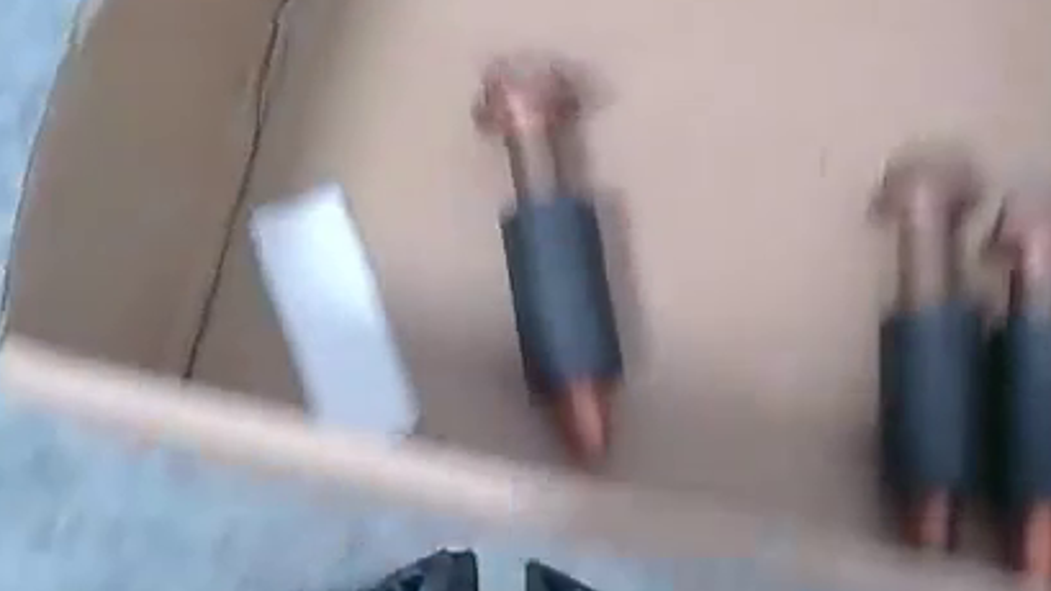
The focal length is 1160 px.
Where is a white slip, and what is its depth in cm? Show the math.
Position in the image: (332, 309)
Edge pixels: (285, 339), (382, 304)
Apparent size = sqrt((382 - 285)^2 + (339 - 304)^2) = 103 px
Actual size ≈ 1.9 cm
Distance = focal length * actual size / apparent size = 1160 * 1.9 / 103 = 21.4 cm
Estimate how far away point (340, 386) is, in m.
0.218
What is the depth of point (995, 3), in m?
0.236
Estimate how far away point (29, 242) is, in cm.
16.1
